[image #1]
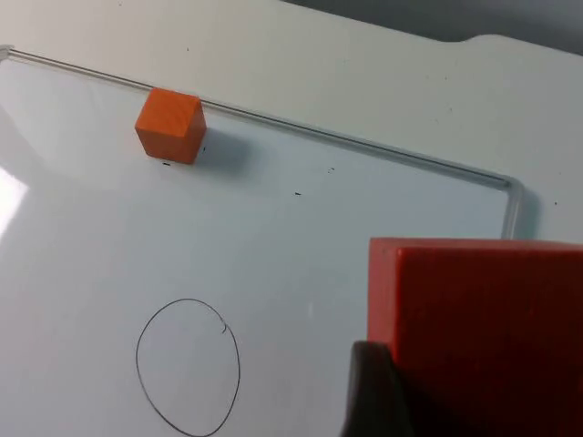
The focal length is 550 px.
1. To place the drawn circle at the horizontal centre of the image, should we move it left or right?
Right.
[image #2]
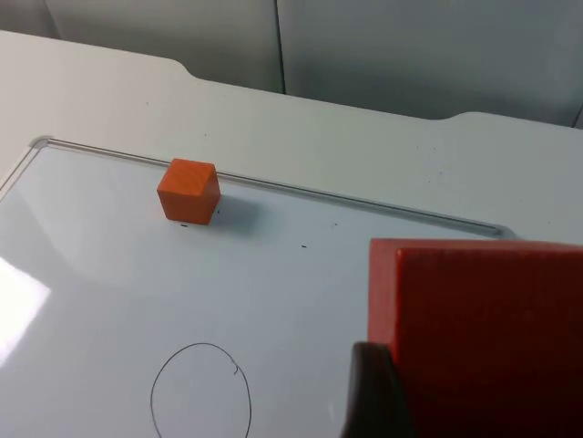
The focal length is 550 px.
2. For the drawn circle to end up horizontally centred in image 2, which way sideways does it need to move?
Right.
